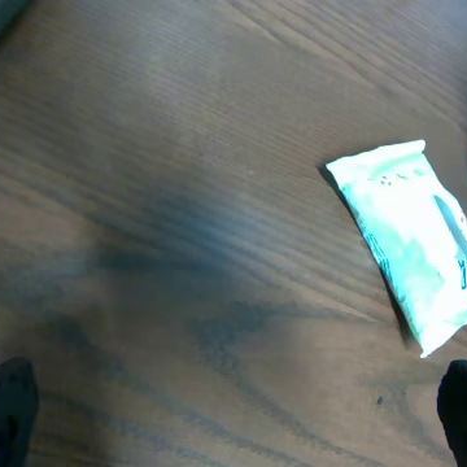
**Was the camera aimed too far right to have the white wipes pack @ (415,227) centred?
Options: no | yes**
no

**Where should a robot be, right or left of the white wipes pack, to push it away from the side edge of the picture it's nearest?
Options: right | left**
right

